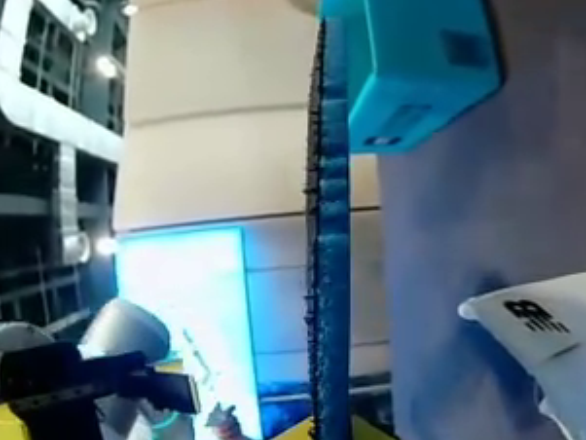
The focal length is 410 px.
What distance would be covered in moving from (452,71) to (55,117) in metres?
5.58

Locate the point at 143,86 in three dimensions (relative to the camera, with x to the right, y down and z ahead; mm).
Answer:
(-904, -811, 2262)

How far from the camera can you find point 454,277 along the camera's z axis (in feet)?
1.81

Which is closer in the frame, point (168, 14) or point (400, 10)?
point (400, 10)

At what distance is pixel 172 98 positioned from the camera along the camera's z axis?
7.395 ft

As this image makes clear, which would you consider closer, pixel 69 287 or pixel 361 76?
pixel 361 76

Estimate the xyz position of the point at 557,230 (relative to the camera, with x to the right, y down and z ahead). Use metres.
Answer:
(0.233, 0.004, 0.309)

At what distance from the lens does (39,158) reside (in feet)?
16.51

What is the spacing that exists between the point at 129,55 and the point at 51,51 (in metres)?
3.87

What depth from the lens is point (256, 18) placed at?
89.62 inches

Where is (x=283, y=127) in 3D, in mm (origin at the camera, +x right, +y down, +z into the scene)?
(-58, -508, 2216)

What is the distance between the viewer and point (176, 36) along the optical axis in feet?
7.46

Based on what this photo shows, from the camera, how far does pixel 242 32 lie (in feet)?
7.46

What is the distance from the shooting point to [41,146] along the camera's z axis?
4886 mm

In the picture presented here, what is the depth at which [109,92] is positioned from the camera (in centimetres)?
563.8

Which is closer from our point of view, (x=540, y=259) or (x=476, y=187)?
(x=540, y=259)

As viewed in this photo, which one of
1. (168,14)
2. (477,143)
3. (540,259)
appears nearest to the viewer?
(540,259)

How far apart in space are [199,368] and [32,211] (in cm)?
445.7

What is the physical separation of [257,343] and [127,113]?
59.79 inches

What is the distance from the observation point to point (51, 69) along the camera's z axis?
16.093 ft

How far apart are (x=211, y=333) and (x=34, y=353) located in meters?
1.72

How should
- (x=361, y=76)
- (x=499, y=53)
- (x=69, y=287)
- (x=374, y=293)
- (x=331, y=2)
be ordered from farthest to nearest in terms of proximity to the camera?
(x=69, y=287) > (x=374, y=293) > (x=361, y=76) > (x=331, y=2) > (x=499, y=53)

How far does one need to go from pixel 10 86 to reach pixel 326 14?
4.69 metres
